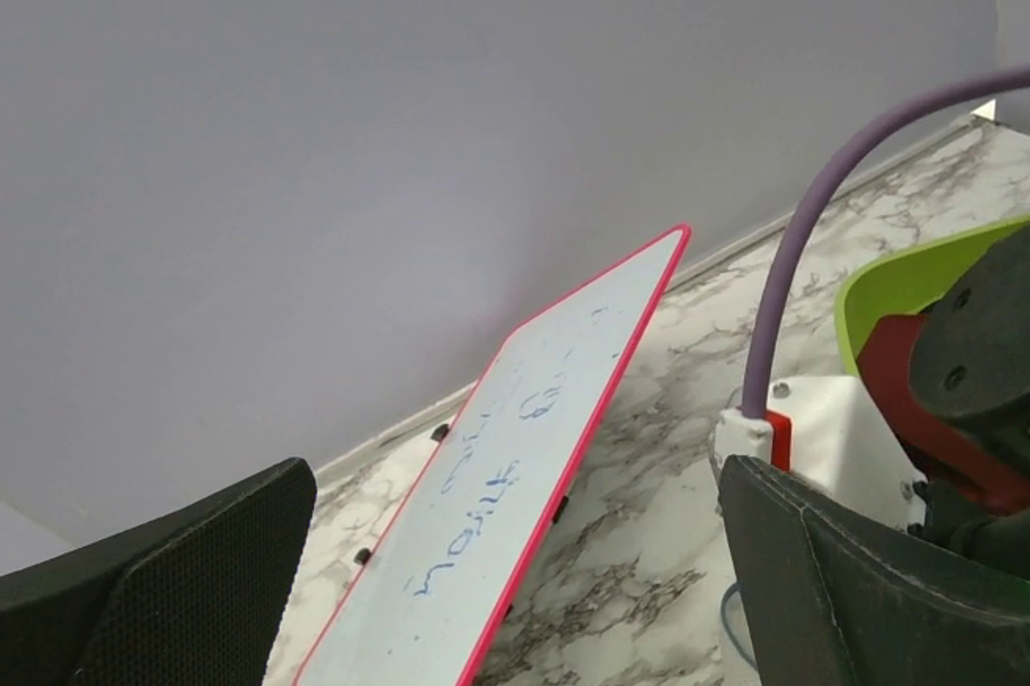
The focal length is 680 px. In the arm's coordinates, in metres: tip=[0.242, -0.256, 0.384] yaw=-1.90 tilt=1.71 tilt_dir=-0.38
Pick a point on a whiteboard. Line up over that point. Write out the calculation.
Whiteboard: at (388, 667)
Going straight down, the gripper lands: below the picture
Gap right in the picture ≈ -0.198 m
Gap up in the picture ≈ 0.104 m
Picture right, in the arm's axes = (cos(yaw), sin(yaw)) = (cos(-1.90), sin(-1.90)) = (-0.323, -0.946)
Picture up, in the arm's axes = (-sin(yaw), cos(yaw)) = (0.946, -0.323)
Move = gap right × picture right + gap up × picture up = -0.198 × (-0.323, -0.946) + 0.104 × (0.946, -0.323) = (0.162, 0.154) m
Target = tip + move = (0.242, -0.256) + (0.162, 0.154) = (0.404, -0.102) m
Distance to move = √(0.162² + 0.154²) = 0.224 m
Lined up already (within 0.02 m)? 0.224 ≥ 0.02, so no
